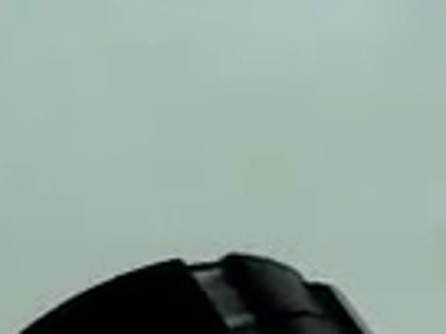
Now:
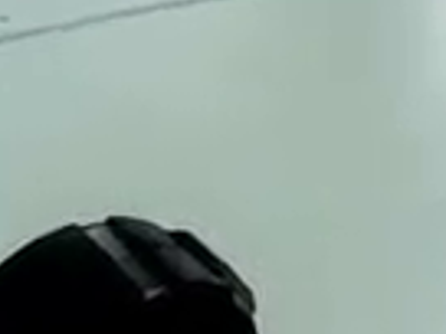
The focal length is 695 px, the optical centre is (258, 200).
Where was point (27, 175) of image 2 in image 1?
[124, 132]
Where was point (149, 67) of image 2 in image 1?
[281, 27]
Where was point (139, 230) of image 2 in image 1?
[268, 280]
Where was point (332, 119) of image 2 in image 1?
out of view
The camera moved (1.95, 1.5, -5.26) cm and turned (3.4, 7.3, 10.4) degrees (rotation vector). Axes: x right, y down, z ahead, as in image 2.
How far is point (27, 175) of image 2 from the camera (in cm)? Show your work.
Match in image 1: (124, 132)
Lens distortion: too large to triangulate
Depth by eye ~ 34.4 cm
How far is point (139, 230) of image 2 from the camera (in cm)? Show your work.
Match in image 1: (268, 280)
Lens distortion: small
With the camera's turn undone = (268, 280) rotated by (-3.4, -7.3, -10.4) degrees = (198, 327)
Shift in y = 327 - 230 = 97 px
Pixels from centre = 327 - 200 = 127 px
Depth = (focal length * move down - pixels from centre * move ahead) / shift = (695 * 1.5 - 127 * (-5.26)) / 97 = (1042.5 - (-668.02)) / 97 = 1710.52 / 97 = 17.6 cm
